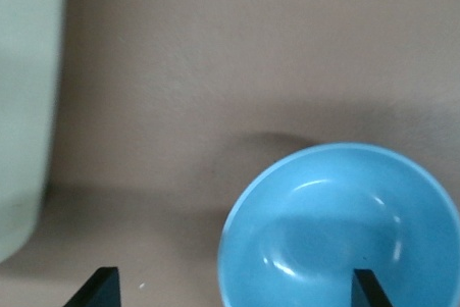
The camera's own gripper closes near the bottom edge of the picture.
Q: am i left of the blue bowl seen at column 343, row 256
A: yes
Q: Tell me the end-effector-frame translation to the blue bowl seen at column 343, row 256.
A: right by 6.5 centimetres, down by 2.0 centimetres, forward by 9.3 centimetres
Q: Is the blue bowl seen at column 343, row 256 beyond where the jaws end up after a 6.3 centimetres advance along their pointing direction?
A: yes
